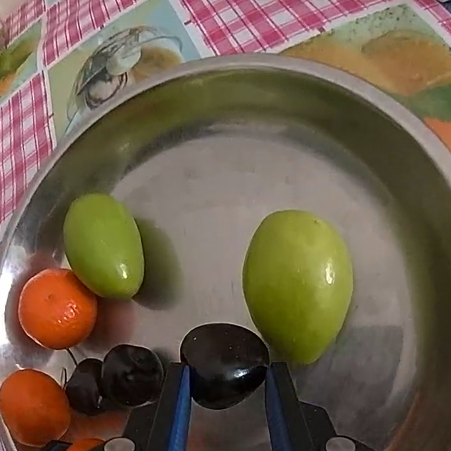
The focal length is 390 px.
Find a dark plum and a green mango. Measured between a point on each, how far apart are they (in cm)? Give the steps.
Dark plum: at (224, 374), depth ≈ 11.9 cm
Green mango: at (297, 283), depth ≈ 12.5 cm
Difference across the image ≈ 3.7 cm
Depth difference = 12.5 − 11.9 = 0.6 cm
Total distance = √(difference across the image² + depth difference²) = √(3.7² + 0.6²) = 3.7 cm
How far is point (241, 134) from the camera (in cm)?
18.1
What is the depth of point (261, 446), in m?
0.151
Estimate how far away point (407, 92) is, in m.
0.157
